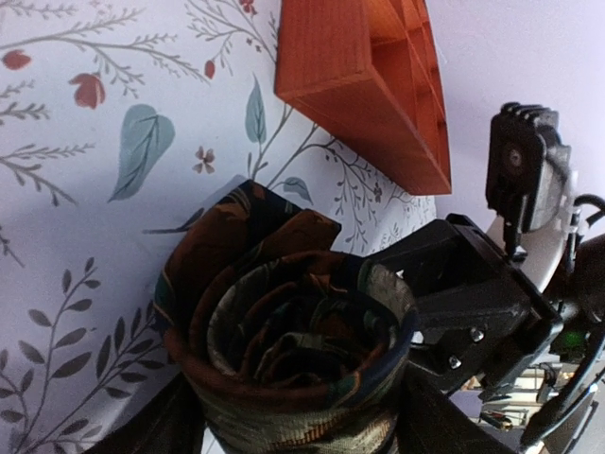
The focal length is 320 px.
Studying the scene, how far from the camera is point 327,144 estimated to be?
0.630 ft

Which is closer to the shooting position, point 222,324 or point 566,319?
point 222,324

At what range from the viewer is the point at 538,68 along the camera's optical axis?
371 millimetres

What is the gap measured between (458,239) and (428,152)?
87 mm

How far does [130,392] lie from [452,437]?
90mm

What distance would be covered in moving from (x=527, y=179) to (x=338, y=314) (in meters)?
0.098

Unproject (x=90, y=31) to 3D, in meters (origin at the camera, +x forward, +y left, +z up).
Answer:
(0.072, 0.063, 0.058)

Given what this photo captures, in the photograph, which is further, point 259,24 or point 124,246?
point 259,24

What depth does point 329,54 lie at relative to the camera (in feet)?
0.440

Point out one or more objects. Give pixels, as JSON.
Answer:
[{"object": "coil", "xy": [284, 341]}]

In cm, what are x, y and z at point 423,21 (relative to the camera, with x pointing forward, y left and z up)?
(34.8, -16.4, 26.5)

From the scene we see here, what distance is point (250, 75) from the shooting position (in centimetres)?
13.4

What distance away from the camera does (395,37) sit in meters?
0.206

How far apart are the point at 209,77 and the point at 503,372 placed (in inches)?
7.47

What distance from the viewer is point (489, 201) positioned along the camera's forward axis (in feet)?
0.458

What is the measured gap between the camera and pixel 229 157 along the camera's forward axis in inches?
4.87

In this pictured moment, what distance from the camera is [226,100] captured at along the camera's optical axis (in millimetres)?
122

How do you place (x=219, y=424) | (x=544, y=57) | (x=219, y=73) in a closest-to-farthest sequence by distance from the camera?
1. (x=219, y=424)
2. (x=219, y=73)
3. (x=544, y=57)
